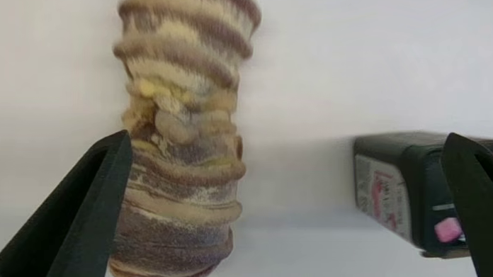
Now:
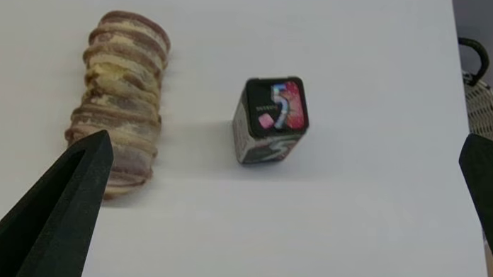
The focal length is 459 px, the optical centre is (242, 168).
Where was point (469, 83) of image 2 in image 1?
out of view
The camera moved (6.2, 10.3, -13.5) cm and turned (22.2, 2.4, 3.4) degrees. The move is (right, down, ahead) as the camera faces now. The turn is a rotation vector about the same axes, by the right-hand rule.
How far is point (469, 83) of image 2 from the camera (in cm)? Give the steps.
Same point in image 1: out of view, so can't triangulate
Depth ≈ 90.6 cm
